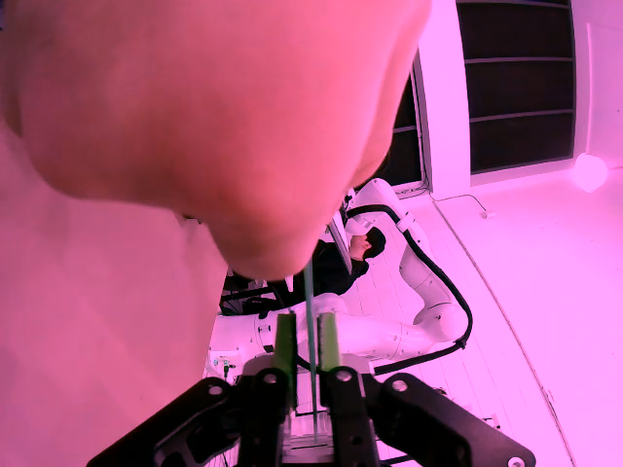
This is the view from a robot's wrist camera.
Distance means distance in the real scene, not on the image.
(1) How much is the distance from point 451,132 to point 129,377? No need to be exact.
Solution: 499 centimeters
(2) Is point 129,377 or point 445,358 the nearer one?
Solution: point 129,377
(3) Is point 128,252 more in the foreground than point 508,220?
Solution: yes
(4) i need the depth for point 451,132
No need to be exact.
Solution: 454 centimeters
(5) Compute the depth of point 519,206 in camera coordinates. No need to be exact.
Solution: 435 centimeters
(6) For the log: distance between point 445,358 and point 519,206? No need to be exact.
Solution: 274 centimeters
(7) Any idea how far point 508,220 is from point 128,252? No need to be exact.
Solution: 471 centimeters
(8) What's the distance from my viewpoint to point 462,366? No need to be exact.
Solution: 273 centimeters
